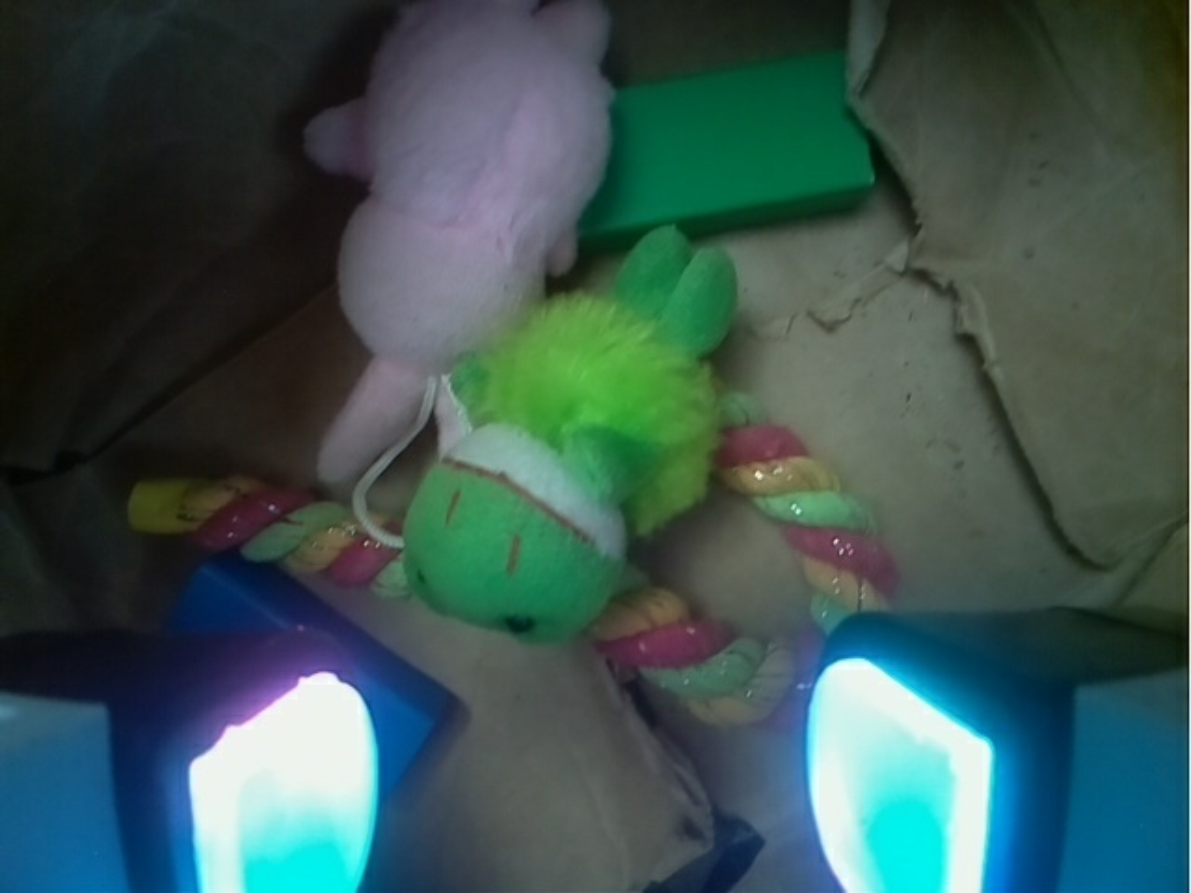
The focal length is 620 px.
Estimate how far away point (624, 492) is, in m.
0.094
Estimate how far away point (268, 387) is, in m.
0.136
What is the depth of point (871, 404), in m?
0.134
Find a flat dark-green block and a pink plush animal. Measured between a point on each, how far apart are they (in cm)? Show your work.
Flat dark-green block: at (736, 149), depth: about 12.0 cm
Pink plush animal: at (475, 185), depth: about 10.0 cm
Offset across the image: about 5.1 cm
Depth offset = 12.0 - 10.0 = 2.0 cm
Distance = sqrt(offset across the image^2 + depth offset^2) = sqrt(5.1^2 + 2.0^2) = 5.5 cm
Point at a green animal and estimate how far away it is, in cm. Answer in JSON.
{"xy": [561, 467], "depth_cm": 9.0}
